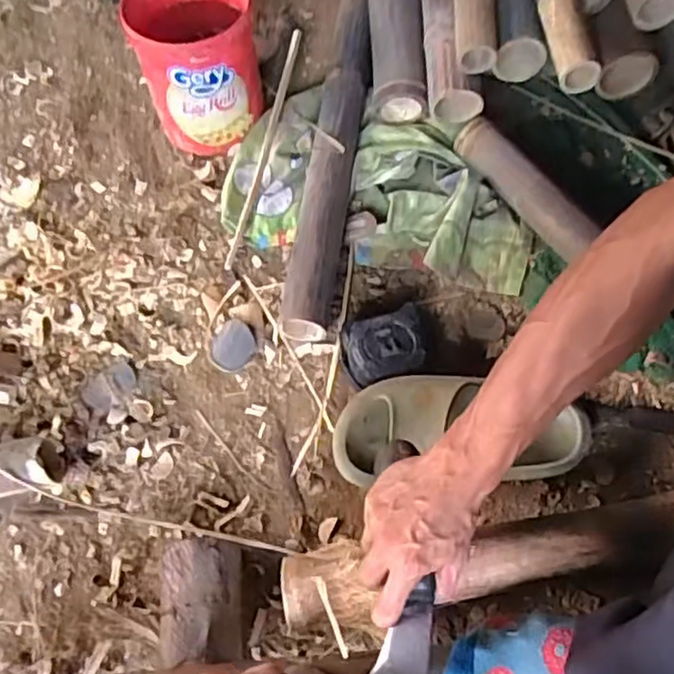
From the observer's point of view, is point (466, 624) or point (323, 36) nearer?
point (466, 624)

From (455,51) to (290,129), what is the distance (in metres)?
0.21

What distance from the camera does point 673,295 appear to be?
1.440 ft

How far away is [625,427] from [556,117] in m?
0.42

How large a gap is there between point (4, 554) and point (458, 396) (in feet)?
1.57

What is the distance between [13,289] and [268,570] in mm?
435

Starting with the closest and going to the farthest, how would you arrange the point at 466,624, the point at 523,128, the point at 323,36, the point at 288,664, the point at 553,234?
1. the point at 288,664
2. the point at 466,624
3. the point at 553,234
4. the point at 523,128
5. the point at 323,36

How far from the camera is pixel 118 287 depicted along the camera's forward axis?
0.79 m

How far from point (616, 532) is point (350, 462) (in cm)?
25.0

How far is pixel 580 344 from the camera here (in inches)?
18.01

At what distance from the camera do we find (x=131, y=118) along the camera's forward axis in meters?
0.89

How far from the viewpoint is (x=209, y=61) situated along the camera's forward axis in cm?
75.9

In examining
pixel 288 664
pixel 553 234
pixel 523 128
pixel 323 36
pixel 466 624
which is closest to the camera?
pixel 288 664

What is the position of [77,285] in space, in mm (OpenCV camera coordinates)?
(-293, -54, 797)

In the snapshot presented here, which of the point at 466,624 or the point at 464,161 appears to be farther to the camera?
the point at 464,161

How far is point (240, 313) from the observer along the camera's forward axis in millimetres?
761

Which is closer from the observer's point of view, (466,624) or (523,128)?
(466,624)

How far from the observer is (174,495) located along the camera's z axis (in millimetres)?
691

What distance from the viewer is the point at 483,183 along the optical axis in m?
0.78

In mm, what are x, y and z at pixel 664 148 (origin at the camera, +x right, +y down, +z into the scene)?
(397, -224, 827)

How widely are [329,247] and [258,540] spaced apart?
1.054 feet

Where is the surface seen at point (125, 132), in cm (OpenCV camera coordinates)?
(-26.0, -24.9, 88.6)

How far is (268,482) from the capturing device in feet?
2.27
